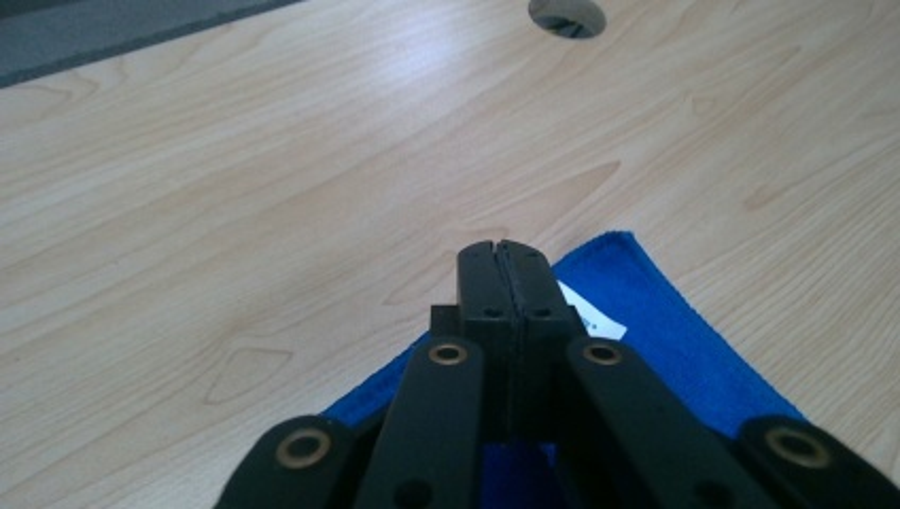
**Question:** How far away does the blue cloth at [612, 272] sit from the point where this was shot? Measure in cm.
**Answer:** 18.9 centimetres

